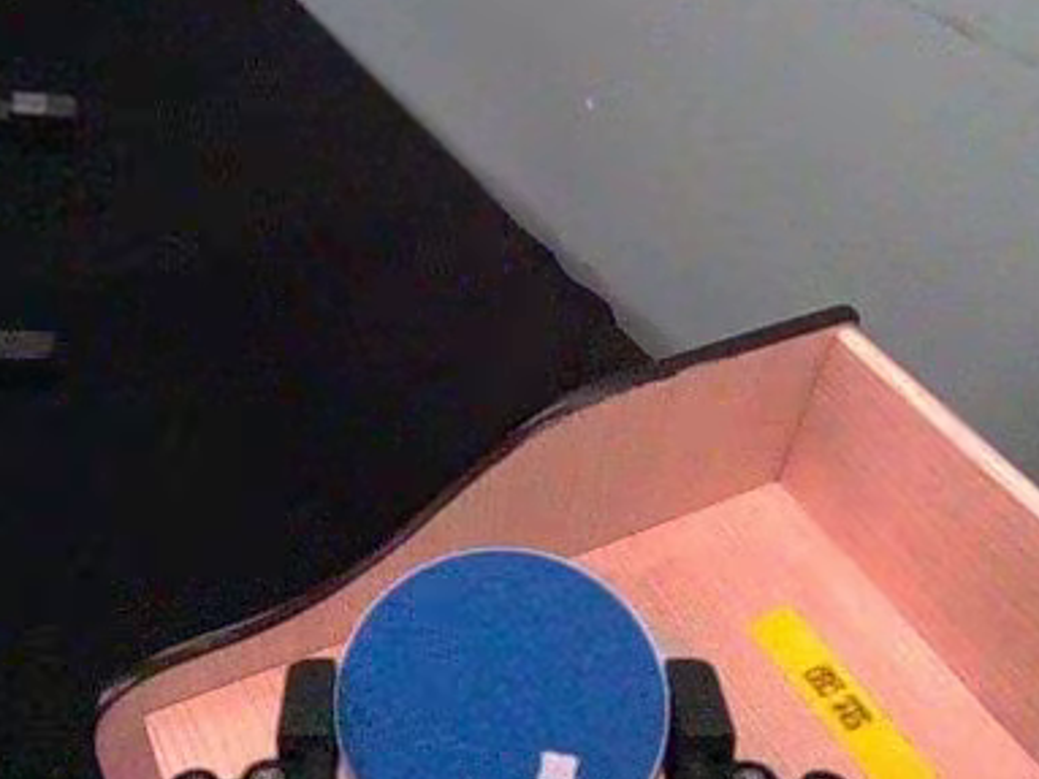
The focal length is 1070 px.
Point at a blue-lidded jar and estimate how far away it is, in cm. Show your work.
Location: (500, 723)
Endpoints: (337, 709), (665, 709)
Size in pixels = 665 - 337 = 328 px
Physical size: about 4.6 cm
Depth = focal length * physical size / size in pixels = 1070 * 4.6 / 328 = 15.0 cm
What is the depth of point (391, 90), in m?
0.63
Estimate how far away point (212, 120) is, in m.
0.58
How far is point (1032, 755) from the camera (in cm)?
23.1
